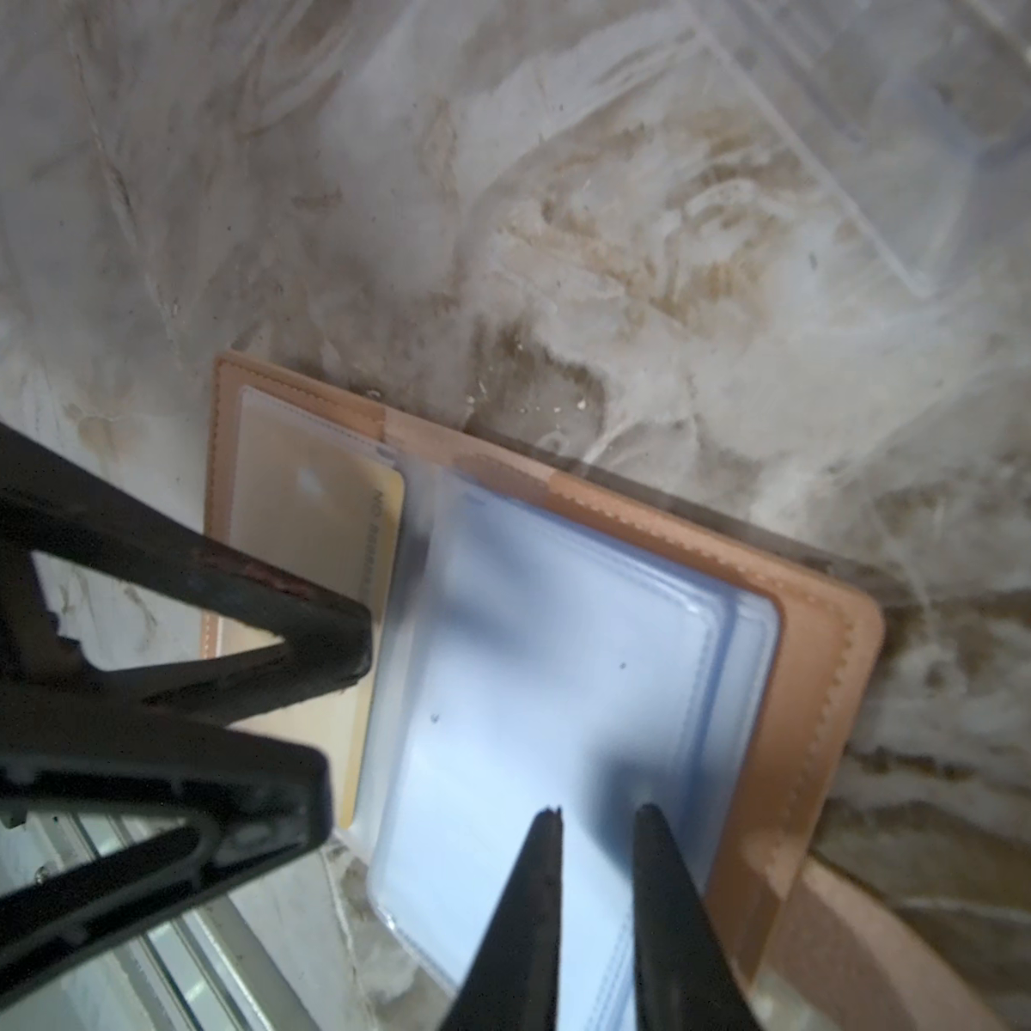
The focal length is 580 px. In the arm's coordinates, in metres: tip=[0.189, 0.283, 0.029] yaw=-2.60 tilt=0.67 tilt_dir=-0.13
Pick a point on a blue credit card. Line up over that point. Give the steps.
Blue credit card: at (570, 680)
Where the gripper would land: (614, 821)
Error right in the image ≈ -0.009 m
Error up in the image ≈ 0.022 m
Image right, in the arm's axes = (cos(yaw), sin(yaw)) = (cos(-2.60), sin(-2.60)) = (-0.857, -0.516)
Image up, in the arm's axes = (-sin(yaw), cos(yaw)) = (0.516, -0.857)
Move = error right · image right + error up · image up = -0.009 · (-0.857, -0.516) + 0.022 · (0.516, -0.857) = (0.019, -0.014) m
Goal = tip + move = (0.189, 0.283) + (0.019, -0.014) = (0.208, 0.269) m
Length of the move = √(0.019² + (-0.014)²) = 0.024 m
Lined up to begin with (within 0.02 m)? 0.024 ≥ 0.02, so no
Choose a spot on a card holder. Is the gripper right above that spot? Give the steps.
Card holder: at (814, 714)
Where the gripper would land: (614, 821)
Error right in the image ≈ 0.031 m
Error up in the image ≈ 0.023 m
Image right, in the arm's axes = (cos(yaw), sin(yaw)) = (cos(-2.60), sin(-2.60)) = (-0.857, -0.516)
Image up, in the arm's axes = (-sin(yaw), cos(yaw)) = (0.516, -0.857)
Move = error right · image right + error up · image up = 0.031 · (-0.857, -0.516) + 0.023 · (0.516, -0.857) = (-0.015, -0.036) m
Goal = tip + move = (0.189, 0.283) + (-0.015, -0.036) = (0.174, 0.247) m
Length of the move = √((-0.015)² + (-0.036)²) = 0.039 m
Lined up (within 0.02 m)? 0.039 ≥ 0.02, so no
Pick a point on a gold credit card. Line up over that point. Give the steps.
Gold credit card: at (330, 535)
Where the gripper would land: (614, 821)
Error right in the image ≈ -0.074 m
Error up in the image ≈ 0.042 m
Image right, in the arm's axes = (cos(yaw), sin(yaw)) = (cos(-2.60), sin(-2.60)) = (-0.857, -0.516)
Image up, in the arm's axes = (-sin(yaw), cos(yaw)) = (0.516, -0.857)
Move = error right · image right + error up · image up = -0.074 · (-0.857, -0.516) + 0.042 · (0.516, -0.857) = (0.085, 0.002) m
Goal = tip + move = (0.189, 0.283) + (0.085, 0.002) = (0.274, 0.285) m
Length of the move = √(0.085² + 0.002²) = 0.085 m
Lined up to begin with (within 0.02 m)? 0.085 ≥ 0.02, so no
